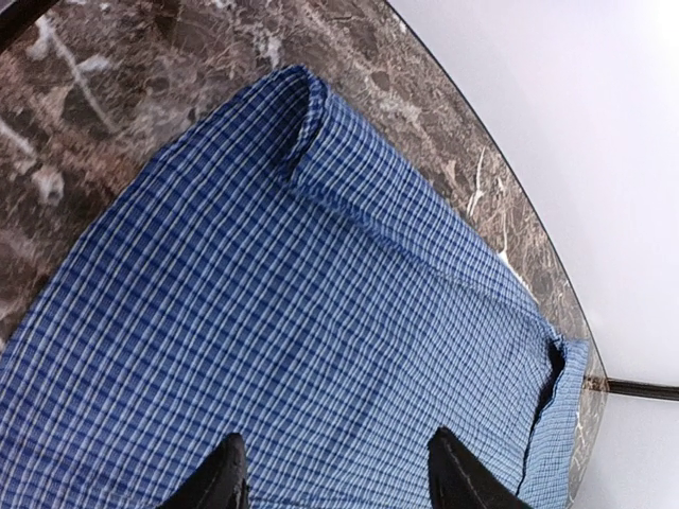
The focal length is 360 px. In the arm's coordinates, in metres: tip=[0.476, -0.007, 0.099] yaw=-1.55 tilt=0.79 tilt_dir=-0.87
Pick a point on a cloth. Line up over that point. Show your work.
Cloth: pixel (279, 288)
Going straight down, the gripper lands at: (231, 382)
Error right in the picture ≈ 0.026 m
Error up in the picture ≈ 0.042 m
Picture right, in the arm's axes = (cos(yaw), sin(yaw)) = (cos(-1.55), sin(-1.55)) = (0.021, -1.000)
Picture up, in the arm's axes = (-sin(yaw), cos(yaw)) = (1.000, 0.021)
Move = error right × picture right + error up × picture up = 0.026 × (0.021, -1.000) + 0.042 × (1.000, 0.021) = (0.043, -0.025) m
Target = tip + move = (0.476, -0.007) + (0.043, -0.025) = (0.519, -0.032) m
Distance to move = √(0.043² + (-0.025)²) = 0.050 m
Lined up before the move (within 0.02 m)? 0.050 ≥ 0.02, so no
